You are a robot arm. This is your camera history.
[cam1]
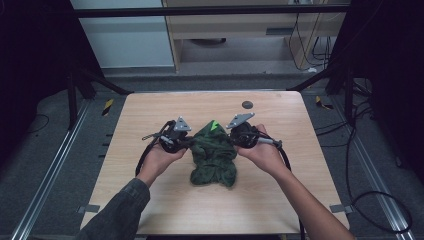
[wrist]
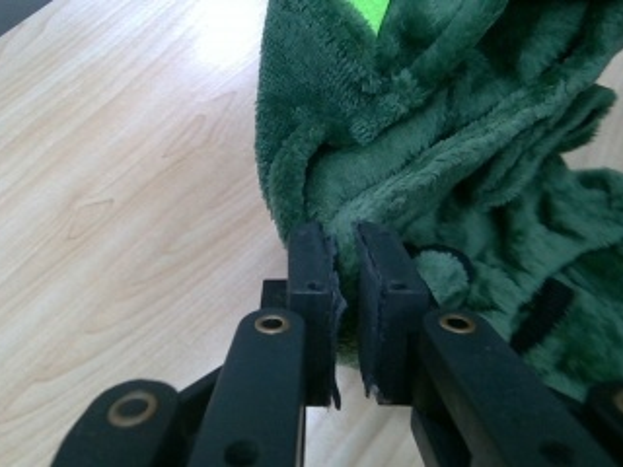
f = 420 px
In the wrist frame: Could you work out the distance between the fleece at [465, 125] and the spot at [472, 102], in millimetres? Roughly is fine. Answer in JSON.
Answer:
{"value_mm": 9}
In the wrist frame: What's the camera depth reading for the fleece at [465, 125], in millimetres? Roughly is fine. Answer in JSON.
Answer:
{"value_mm": 122}
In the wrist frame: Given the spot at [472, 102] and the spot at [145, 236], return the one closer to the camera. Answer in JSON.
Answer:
{"value": "spot at [472, 102]"}
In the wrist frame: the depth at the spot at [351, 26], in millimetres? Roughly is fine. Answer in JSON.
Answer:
{"value_mm": 101}
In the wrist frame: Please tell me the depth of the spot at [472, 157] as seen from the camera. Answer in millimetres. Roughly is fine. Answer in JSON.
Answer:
{"value_mm": 107}
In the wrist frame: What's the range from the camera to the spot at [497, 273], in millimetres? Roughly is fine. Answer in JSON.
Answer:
{"value_mm": 167}
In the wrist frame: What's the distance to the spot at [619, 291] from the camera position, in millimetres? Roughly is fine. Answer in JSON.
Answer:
{"value_mm": 170}
